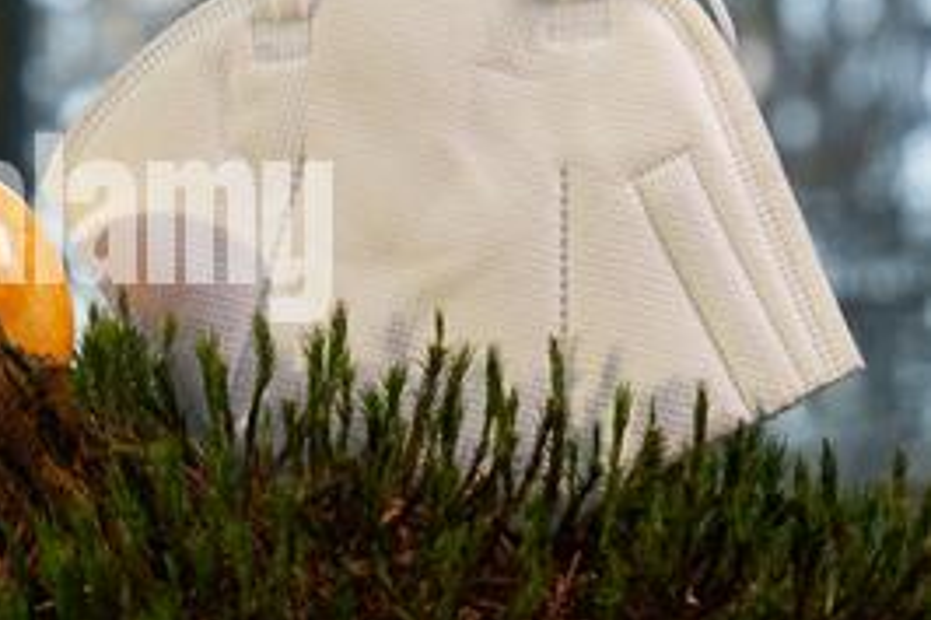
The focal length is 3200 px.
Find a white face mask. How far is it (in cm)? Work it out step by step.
Pixel: (467, 173)
Edges: (89, 110), (803, 229)
Size in the image = sqrt((803 - 89)**2 + (229 - 110)**2) = 724 px
Physical size ~ 14.8 cm
Depth = focal length * physical size / size in the image = 3200 * 14.8 / 724 = 65.4 cm
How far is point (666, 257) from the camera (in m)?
0.645
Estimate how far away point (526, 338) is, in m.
0.646
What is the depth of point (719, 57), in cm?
65.0
